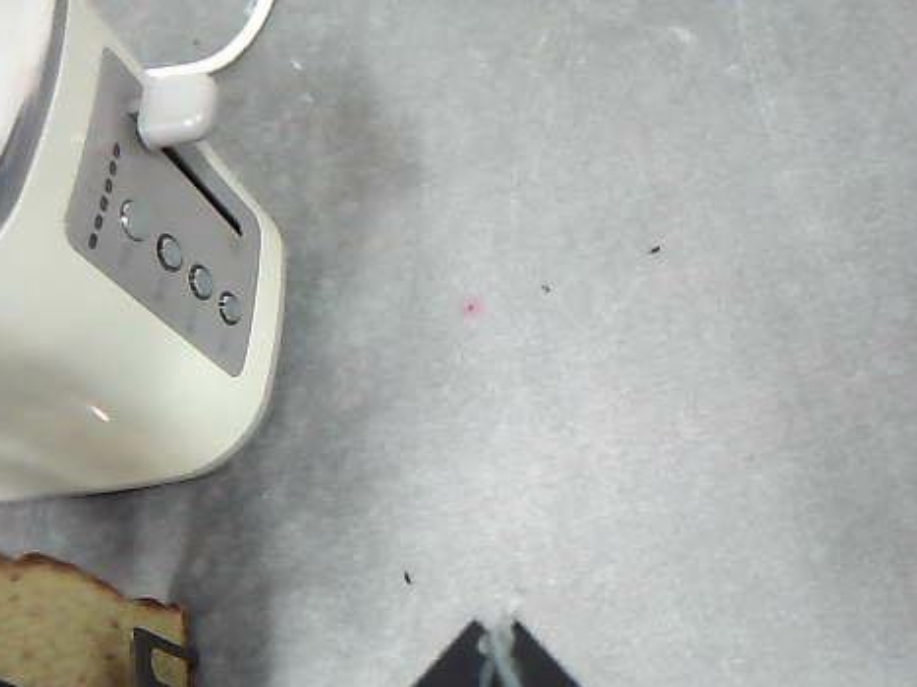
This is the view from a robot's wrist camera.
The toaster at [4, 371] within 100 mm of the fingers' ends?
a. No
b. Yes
a.
